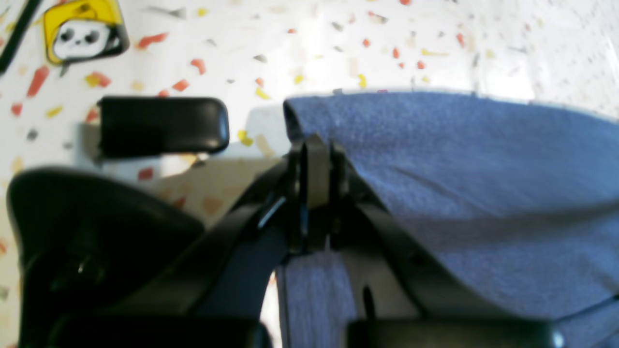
Operator: Need depth of the yellow sticker at (82, 31) from the camera.
Robot: 0.164m
Operator: What depth does the camera see the spot at (276, 64) at?
Robot: 0.193m
Operator: depth from camera for the spot at (376, 53)
Robot: 0.217m
Operator: Need to know if the spot at (235, 65) is further from the camera than the spot at (137, 126). Answer yes or no.
Robot: yes
Operator: So how far away from us is the spot at (83, 71) in this picture?
Robot: 0.160m
